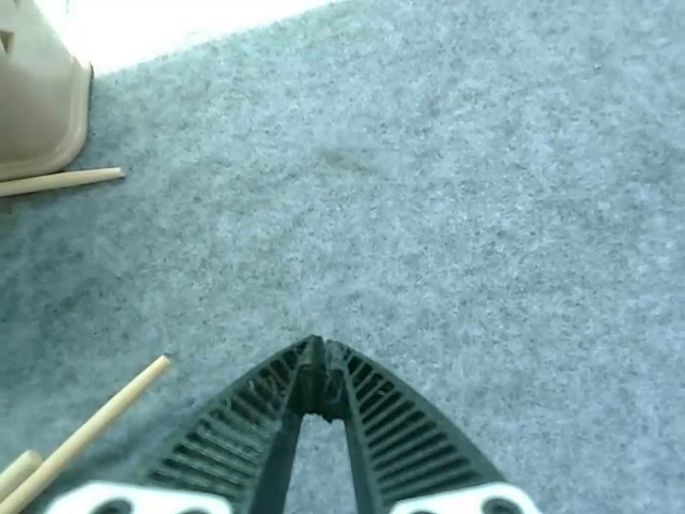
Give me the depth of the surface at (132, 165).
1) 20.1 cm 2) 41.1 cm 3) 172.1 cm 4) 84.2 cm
1
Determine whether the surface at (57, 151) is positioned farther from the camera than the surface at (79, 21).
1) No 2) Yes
1
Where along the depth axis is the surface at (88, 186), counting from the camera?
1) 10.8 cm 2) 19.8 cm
2
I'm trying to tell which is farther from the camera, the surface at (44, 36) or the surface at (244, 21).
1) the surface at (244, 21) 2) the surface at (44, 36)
1
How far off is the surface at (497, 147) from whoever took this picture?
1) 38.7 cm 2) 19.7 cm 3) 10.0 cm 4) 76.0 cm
2
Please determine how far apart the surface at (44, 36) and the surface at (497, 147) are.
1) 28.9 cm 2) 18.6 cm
2
